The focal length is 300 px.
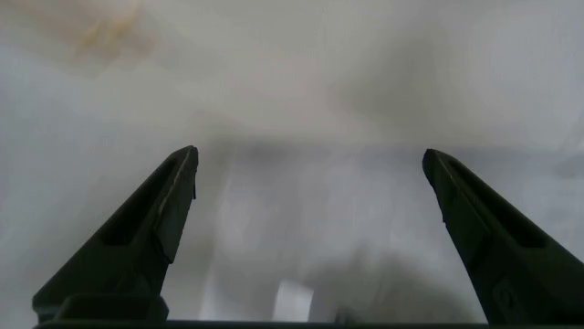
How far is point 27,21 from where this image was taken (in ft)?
0.885

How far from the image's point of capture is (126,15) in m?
0.235
